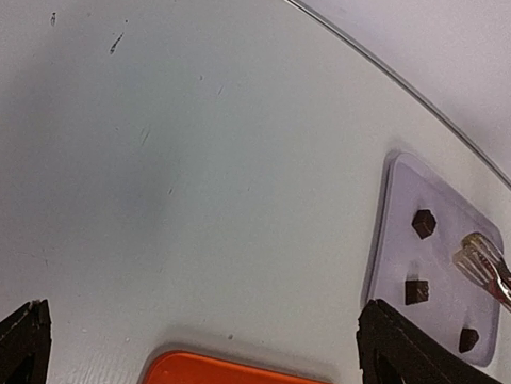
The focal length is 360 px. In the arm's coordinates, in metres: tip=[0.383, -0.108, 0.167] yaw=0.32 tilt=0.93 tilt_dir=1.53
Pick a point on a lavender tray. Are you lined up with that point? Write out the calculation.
Lavender tray: pixel (457, 305)
Where the gripper would land if it went straight down: (106, 303)
Gap right in the picture ≈ 0.421 m
Gap up in the picture ≈ -0.040 m
Picture right, in the arm's axes = (cos(yaw), sin(yaw)) = (cos(0.32), sin(0.32)) = (0.949, 0.315)
Picture up, in the arm's axes = (-sin(yaw), cos(yaw)) = (-0.315, 0.949)
Move = gap right × picture right + gap up × picture up = 0.421 × (0.949, 0.315) + (-0.040) × (-0.315, 0.949) = (0.412, 0.095) m
Target = tip + move = (0.383, -0.108) + (0.412, 0.095) = (0.795, -0.013) m
Length of the move = √(0.412² + 0.095²) = 0.423 m
Lined up (within 0.02 m)? 0.423 ≥ 0.02, so no
